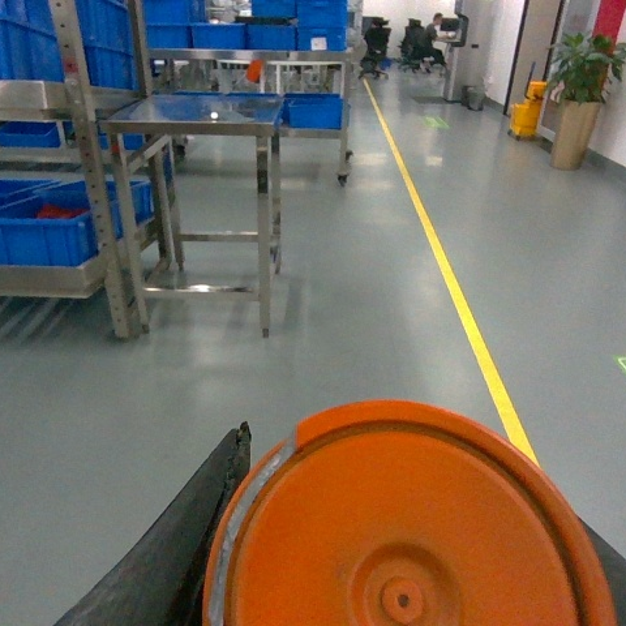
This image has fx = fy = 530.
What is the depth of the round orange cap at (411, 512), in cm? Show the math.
Real span: about 4.4 cm
Opposite edges: (224, 512), (573, 512)
Apparent span = 573 - 224 = 349 px
Depth = focal length * real span / apparent span = 530 * 4.4 / 349 = 6.7 cm
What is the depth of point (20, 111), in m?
1.429
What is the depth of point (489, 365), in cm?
187.0
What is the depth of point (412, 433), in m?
0.066
